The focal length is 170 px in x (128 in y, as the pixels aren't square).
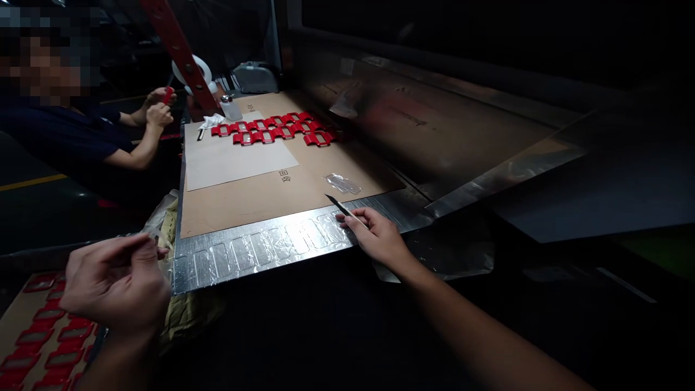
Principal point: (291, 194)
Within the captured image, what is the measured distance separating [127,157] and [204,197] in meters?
0.402

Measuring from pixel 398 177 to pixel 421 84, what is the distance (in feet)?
0.813

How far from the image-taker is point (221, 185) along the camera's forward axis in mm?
465

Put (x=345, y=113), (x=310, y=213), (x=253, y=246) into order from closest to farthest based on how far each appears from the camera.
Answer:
(x=253, y=246), (x=310, y=213), (x=345, y=113)

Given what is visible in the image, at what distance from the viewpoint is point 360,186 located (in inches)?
16.77

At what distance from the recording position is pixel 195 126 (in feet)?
2.190

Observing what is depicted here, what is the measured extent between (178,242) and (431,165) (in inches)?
22.80

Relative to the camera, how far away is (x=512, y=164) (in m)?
0.219

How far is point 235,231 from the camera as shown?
37.5 cm

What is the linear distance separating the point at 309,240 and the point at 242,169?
12.67 inches

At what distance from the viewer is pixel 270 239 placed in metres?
0.355

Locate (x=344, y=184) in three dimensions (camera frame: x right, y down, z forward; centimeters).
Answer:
(13.4, -3.2, 43.2)

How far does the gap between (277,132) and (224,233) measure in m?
0.470

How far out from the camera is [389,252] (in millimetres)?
251

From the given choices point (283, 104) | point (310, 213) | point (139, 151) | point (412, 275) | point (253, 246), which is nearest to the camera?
point (412, 275)

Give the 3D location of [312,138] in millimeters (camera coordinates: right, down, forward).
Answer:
(70, -237, 553)

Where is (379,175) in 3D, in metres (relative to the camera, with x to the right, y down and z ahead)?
(0.232, -0.063, 0.451)

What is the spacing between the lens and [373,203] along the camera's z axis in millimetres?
396

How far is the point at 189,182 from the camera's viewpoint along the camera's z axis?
1.569ft

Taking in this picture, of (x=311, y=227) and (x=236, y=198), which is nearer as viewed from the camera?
(x=311, y=227)

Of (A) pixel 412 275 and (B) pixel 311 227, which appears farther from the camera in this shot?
(B) pixel 311 227

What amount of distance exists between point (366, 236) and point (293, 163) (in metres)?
0.331
